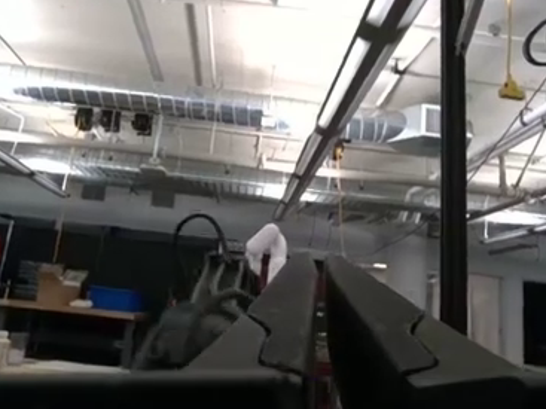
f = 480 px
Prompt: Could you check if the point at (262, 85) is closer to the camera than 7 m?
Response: Yes.

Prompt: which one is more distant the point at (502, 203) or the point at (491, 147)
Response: I think the point at (502, 203).

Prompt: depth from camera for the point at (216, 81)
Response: It's about 3.67 m away.

